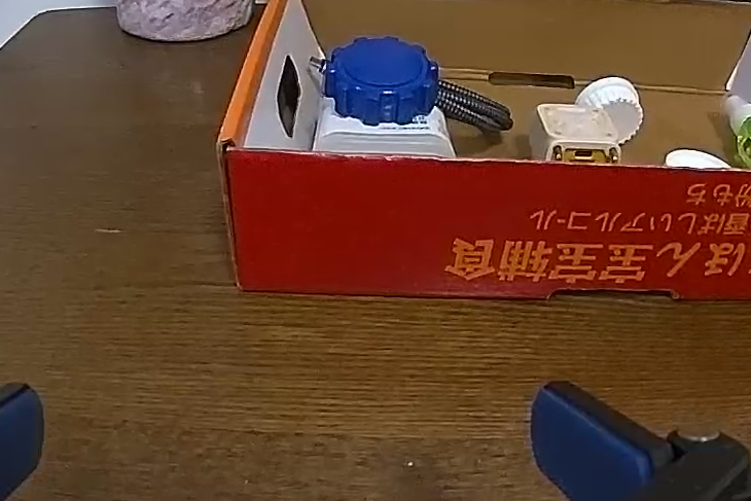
Fingers open to 4 inches. Is the blue cap near <376, 81> too wide for them?
Options: Yes | No
No

If we moved the red cardboard box near <490, 221> instead of the camera, which way sideways would it need to go to be horizontally centred in the photo?
Options: left | right
left

Determine whether the red cardboard box near <490, 221> is down or up from the blue cap near <376, 81> in the image.
Options: down | up
down

